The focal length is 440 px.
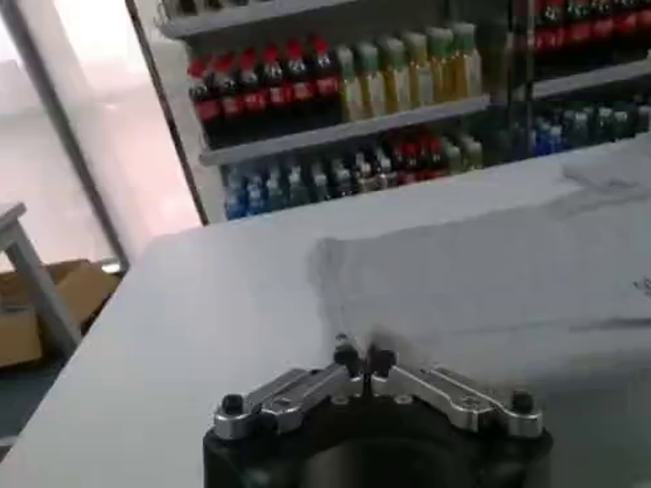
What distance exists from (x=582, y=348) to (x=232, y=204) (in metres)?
1.21

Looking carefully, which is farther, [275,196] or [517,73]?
[275,196]

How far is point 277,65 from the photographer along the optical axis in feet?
4.09

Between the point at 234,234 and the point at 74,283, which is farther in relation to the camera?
the point at 74,283

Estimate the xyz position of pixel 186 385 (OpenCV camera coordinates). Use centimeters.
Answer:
(-11.2, 11.3, 35.1)

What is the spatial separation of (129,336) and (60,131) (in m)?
1.75

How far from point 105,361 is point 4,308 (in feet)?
6.29

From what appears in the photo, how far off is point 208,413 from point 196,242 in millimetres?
311

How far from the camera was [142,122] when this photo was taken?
185.5cm

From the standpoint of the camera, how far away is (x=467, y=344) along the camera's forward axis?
1.027 ft

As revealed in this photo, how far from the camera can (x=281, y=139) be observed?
4.225 ft

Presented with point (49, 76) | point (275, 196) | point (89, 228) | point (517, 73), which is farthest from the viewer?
point (89, 228)

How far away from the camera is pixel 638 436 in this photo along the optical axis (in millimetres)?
244

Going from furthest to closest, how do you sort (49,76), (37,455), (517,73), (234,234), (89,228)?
(89,228) → (49,76) → (517,73) → (234,234) → (37,455)

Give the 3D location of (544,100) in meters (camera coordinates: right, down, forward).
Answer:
(0.768, -0.505, 1.513)

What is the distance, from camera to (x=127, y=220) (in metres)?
2.04

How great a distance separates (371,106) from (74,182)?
140.8cm

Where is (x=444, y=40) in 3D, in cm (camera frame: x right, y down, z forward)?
(34.2, -58.4, 124.4)

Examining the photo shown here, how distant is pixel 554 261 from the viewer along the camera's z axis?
0.39m

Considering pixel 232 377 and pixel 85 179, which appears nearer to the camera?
pixel 232 377

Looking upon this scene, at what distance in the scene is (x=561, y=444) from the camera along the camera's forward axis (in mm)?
248

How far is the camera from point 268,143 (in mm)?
1291

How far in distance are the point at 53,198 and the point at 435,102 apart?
169.3 cm
